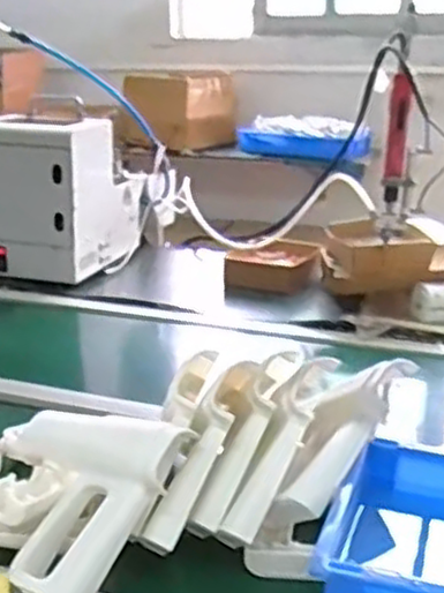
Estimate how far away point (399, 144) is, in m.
1.286
